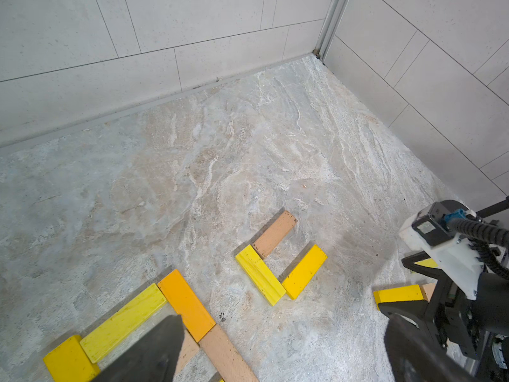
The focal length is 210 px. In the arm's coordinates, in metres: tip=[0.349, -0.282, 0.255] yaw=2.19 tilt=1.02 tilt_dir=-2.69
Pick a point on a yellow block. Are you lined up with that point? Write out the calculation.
Yellow block: pixel (315, 258)
Going straight down, the gripper lands at: (239, 329)
Gap right in the picture ≈ 0.114 m
Gap up in the picture ≈ 0.096 m
Picture right, in the arm's axes = (cos(yaw), sin(yaw)) = (cos(2.19), sin(2.19)) = (-0.580, 0.814)
Picture up, in the arm's axes = (-sin(yaw), cos(yaw)) = (-0.814, -0.580)
Move = gap right × picture right + gap up × picture up = 0.114 × (-0.580, 0.814) + 0.096 × (-0.814, -0.580) = (-0.144, 0.037) m
New position = tip + move = (0.349, -0.282) + (-0.144, 0.037) = (0.205, -0.245) m
Length of the move = √((-0.144)² + 0.037²) = 0.149 m
Lined up (within 0.02 m)? 0.149 ≥ 0.02, so no
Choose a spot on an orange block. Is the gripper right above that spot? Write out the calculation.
Orange block: pixel (177, 291)
Going straight down, the gripper lands at: (239, 329)
Gap right in the picture ≈ -0.086 m
Gap up in the picture ≈ 0.041 m
Picture right, in the arm's axes = (cos(yaw), sin(yaw)) = (cos(2.19), sin(2.19)) = (-0.580, 0.814)
Picture up, in the arm's axes = (-sin(yaw), cos(yaw)) = (-0.814, -0.580)
Move = gap right × picture right + gap up × picture up = -0.086 × (-0.580, 0.814) + 0.041 × (-0.814, -0.580) = (0.017, -0.094) m
New position = tip + move = (0.349, -0.282) + (0.017, -0.094) = (0.366, -0.376) m
Length of the move = √(0.017² + (-0.094)²) = 0.096 m
Lined up (within 0.02 m)? 0.096 ≥ 0.02, so no
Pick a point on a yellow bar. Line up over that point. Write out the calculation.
Yellow bar: pixel (255, 268)
Going straight down, the gripper lands at: (239, 329)
Gap right in the picture ≈ 0.016 m
Gap up in the picture ≈ 0.074 m
Picture right, in the arm's axes = (cos(yaw), sin(yaw)) = (cos(2.19), sin(2.19)) = (-0.580, 0.814)
Picture up, in the arm's axes = (-sin(yaw), cos(yaw)) = (-0.814, -0.580)
Move = gap right × picture right + gap up × picture up = 0.016 × (-0.580, 0.814) + 0.074 × (-0.814, -0.580) = (-0.070, -0.030) m
New position = tip + move = (0.349, -0.282) + (-0.070, -0.030) = (0.279, -0.312) m
Length of the move = √((-0.070)² + (-0.030)²) = 0.076 m
Lined up before the move (within 0.02 m)? 0.076 ≥ 0.02, so no
